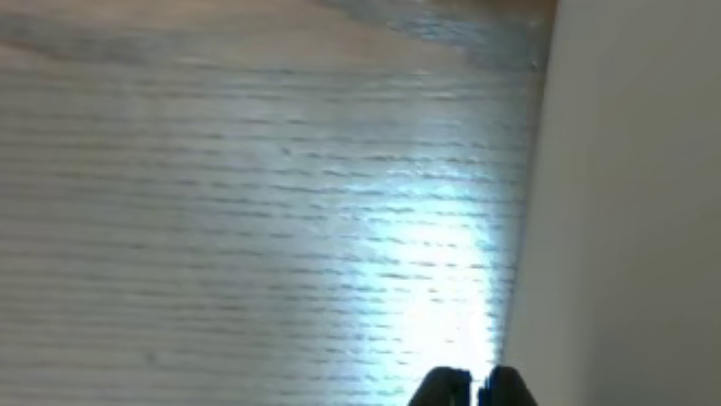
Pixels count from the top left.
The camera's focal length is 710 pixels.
The camera sees the surface at (64, 215) at a depth of 16.8 centimeters.
The camera sees the surface at (280, 304) at a depth of 17.3 centimeters.
The camera sees the surface at (9, 326) at a depth of 18.3 centimeters.
The camera sees the surface at (516, 304) at a depth of 15.8 centimeters.
The camera sees the surface at (25, 269) at a depth of 17.6 centimeters.
